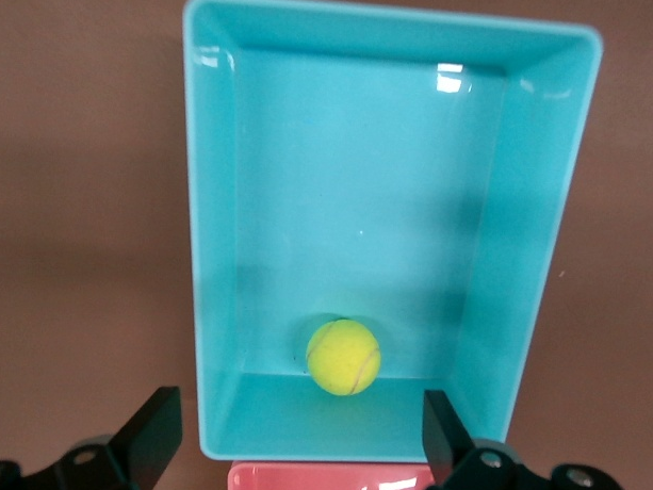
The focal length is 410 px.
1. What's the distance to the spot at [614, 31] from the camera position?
0.31 m
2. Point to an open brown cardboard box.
Not in the image
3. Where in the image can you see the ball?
[343, 357]
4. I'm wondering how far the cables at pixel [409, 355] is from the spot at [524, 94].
No cables in this image
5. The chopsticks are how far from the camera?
Not in this picture
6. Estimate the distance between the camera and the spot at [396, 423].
0.35 m
